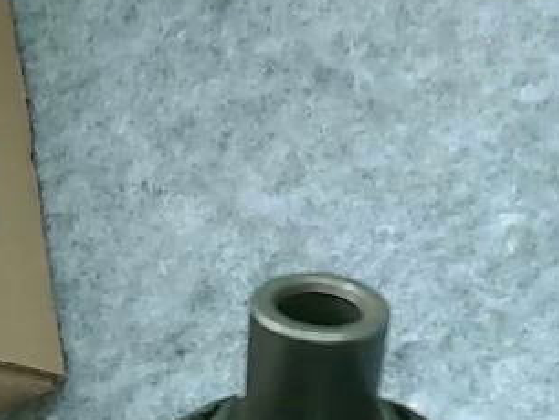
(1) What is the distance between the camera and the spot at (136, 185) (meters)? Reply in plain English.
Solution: In this image, the depth of the spot at (136, 185) is roughly 0.222 meters.
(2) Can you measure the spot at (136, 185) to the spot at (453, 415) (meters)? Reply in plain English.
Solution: Going straight from the spot at (136, 185) to the spot at (453, 415) covers 0.104 meters.
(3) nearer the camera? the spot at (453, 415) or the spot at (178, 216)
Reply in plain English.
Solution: Out of the spot at (453, 415) and the spot at (178, 216), closest to the camera is the spot at (453, 415).
